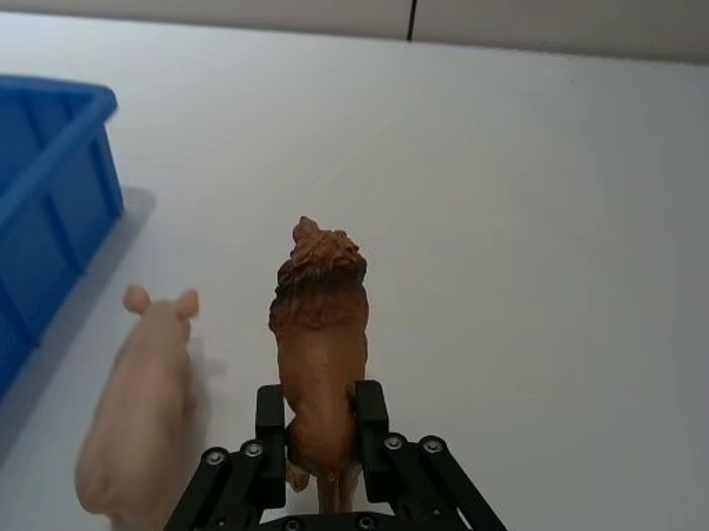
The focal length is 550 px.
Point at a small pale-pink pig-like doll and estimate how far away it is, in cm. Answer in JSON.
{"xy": [129, 458], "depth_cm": 16.6}
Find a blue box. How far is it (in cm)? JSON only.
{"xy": [6, 239], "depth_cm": 21.4}
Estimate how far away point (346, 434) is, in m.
0.156
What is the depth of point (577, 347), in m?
0.257
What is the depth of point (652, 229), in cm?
31.6
